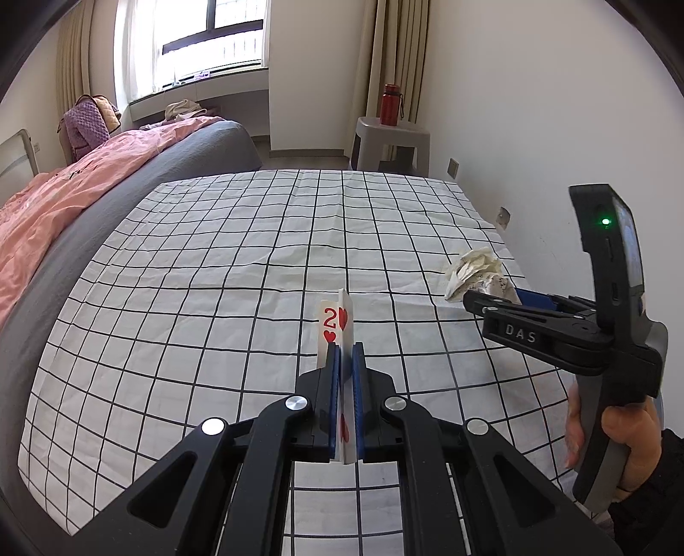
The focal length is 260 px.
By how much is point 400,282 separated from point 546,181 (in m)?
0.677

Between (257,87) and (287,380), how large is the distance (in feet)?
7.298

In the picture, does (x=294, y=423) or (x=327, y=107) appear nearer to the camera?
(x=294, y=423)

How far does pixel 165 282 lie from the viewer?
0.276 m

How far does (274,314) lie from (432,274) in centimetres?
19.2

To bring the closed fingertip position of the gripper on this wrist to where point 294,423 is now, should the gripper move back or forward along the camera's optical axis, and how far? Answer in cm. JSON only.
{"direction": "back", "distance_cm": 6.0}

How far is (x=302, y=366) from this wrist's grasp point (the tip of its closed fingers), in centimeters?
10.0

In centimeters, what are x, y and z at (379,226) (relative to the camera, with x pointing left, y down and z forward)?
(-5.3, -9.6, 37.8)

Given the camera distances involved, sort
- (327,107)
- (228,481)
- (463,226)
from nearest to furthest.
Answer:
(228,481), (463,226), (327,107)

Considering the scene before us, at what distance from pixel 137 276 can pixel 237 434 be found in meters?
0.332

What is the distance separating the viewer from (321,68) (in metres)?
1.319

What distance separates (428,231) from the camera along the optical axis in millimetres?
379

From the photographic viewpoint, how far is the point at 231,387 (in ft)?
0.654

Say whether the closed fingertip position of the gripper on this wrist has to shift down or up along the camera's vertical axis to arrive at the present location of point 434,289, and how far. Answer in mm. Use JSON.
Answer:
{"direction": "up", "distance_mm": 38}

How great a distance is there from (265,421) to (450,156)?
141.7 centimetres

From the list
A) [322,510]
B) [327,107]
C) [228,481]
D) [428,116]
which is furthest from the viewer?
[327,107]

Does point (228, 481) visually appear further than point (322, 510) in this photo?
No

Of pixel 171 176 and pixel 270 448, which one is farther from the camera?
pixel 171 176

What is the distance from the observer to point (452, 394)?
0.205 metres

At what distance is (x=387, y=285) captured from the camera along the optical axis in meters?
0.294

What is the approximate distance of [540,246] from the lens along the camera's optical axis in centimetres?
62.8

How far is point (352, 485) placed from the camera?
0.500 feet

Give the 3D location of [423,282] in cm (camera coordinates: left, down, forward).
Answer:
(-9.5, -1.2, 30.1)

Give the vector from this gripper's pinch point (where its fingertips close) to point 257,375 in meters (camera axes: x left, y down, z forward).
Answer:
(0.073, 0.036, 0.078)

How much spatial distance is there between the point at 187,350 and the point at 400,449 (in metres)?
0.226

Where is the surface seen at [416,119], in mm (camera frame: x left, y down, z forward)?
(-513, -1209, 1511)

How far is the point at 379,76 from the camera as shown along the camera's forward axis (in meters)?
1.244
